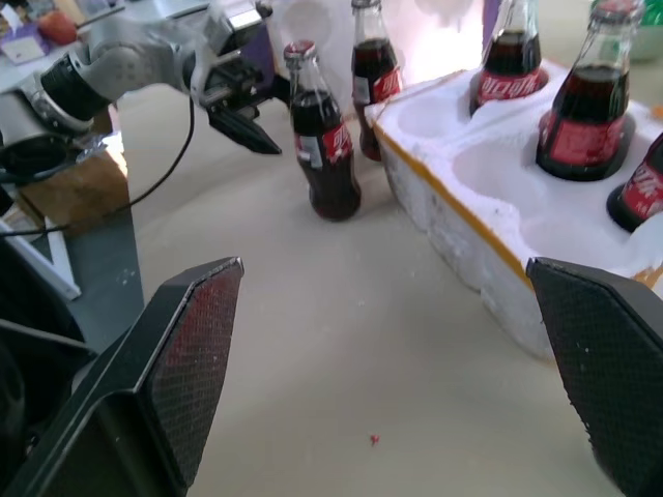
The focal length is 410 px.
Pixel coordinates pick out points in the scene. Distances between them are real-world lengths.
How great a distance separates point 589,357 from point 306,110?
32.5 centimetres

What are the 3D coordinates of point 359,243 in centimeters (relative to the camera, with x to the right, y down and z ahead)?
(3.4, -0.4, 41.7)

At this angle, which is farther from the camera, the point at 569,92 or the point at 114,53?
the point at 114,53

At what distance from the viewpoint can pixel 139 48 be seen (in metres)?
0.41

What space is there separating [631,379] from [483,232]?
0.707 feet

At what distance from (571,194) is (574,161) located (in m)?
0.03

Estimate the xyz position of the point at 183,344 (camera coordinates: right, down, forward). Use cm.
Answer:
(-2.3, 1.6, 6.7)

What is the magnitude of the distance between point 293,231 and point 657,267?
31.3cm

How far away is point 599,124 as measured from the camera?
0.29 metres

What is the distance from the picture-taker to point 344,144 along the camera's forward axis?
0.39 meters

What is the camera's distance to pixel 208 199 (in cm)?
50.8

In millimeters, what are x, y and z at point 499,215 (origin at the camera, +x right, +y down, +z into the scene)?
(115, -21, 271)

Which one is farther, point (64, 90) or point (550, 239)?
point (64, 90)

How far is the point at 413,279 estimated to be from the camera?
37.6 centimetres

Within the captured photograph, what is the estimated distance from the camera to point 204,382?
0.07 m

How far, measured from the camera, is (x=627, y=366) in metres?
0.07

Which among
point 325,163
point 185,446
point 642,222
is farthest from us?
point 325,163

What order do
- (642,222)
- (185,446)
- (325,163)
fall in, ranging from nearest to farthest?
(185,446), (642,222), (325,163)

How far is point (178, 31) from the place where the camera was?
0.41m

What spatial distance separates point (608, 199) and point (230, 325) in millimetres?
307

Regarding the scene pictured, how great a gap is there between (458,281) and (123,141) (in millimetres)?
571

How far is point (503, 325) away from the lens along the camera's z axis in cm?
30.8

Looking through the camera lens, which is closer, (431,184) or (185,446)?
(185,446)
